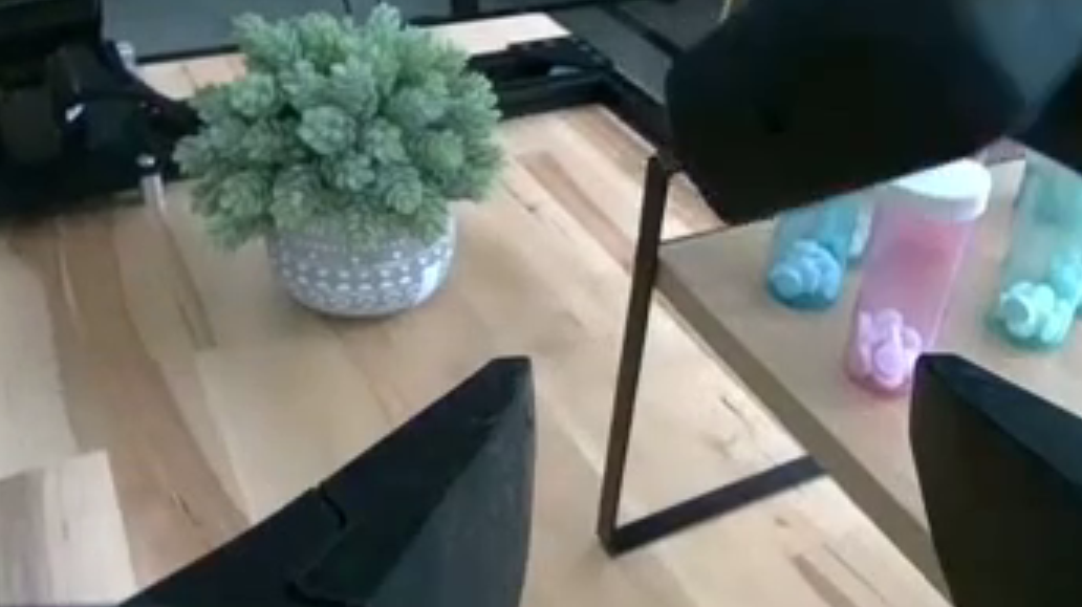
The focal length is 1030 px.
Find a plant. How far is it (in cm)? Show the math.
Position in the image: (341, 146)
Opposite edges: (185, 138), (499, 117)
Size in the image = sqrt((499 - 185)^2 + (138 - 117)^2) = 315 px
Physical size ≈ 14.4 cm
Depth = focal length * physical size / size in the image = 1030 * 14.4 / 315 = 47.1 cm
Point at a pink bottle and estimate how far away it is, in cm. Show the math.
Position in the image: (932, 202)
Opposite edges: (866, 255), (952, 287)
Size in the image = sqrt((952 - 866)^2 + (287 - 255)^2) = 92 px
Physical size ≈ 2.2 cm
Depth = focal length * physical size / size in the image = 1030 * 2.2 / 92 = 24.6 cm
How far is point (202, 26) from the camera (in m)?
2.966
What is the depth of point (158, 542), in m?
0.386
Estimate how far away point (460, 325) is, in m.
0.516
